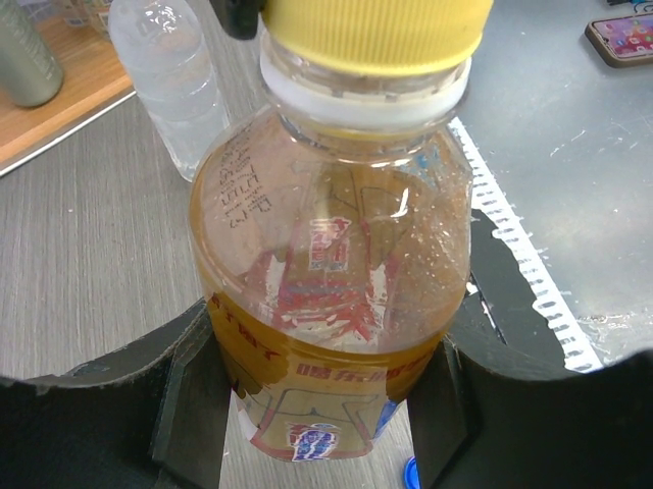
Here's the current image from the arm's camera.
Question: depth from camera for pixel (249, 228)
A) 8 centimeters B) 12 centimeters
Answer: A

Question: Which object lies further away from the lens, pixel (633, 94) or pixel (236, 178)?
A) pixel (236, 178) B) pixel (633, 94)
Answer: B

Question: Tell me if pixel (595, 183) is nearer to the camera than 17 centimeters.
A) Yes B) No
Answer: B

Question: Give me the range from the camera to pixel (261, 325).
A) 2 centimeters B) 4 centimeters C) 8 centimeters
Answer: C

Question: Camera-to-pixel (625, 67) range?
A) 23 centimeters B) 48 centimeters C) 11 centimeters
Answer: B

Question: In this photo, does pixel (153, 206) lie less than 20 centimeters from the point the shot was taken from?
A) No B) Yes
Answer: A

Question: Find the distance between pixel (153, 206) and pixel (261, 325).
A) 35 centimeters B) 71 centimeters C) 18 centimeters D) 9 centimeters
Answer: A

